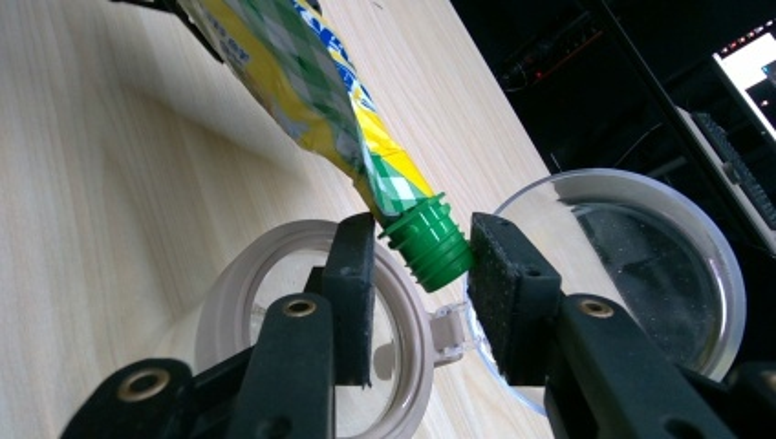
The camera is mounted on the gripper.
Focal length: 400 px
In the real world, how wide is the green cap, in cm?
1.7 cm.
What is the distance between the camera and the green cap?
A: 3.5 cm
B: 2.0 cm
C: 6.0 cm
D: 10.5 cm
D
